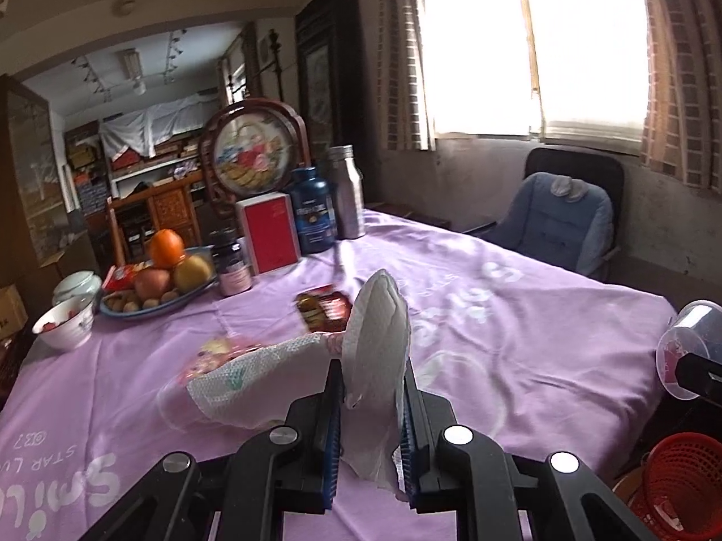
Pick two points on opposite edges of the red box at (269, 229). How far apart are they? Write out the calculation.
Real span ~ 14.9 cm
Edges: (260, 195), (280, 267)
Apparent span = sqrt((280 - 260)**2 + (267 - 195)**2) = 75 px
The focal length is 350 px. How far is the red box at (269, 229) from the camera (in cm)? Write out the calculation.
Distance = focal length * real span / apparent span = 350 * 14.9 / 75 = 69.5 cm
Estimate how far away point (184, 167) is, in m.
4.377
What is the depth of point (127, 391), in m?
0.362
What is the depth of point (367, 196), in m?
2.056
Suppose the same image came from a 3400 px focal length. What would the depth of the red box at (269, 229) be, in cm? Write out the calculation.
Distance = focal length * real span / apparent span = 3400 * 14.9 / 75 = 675.5 cm
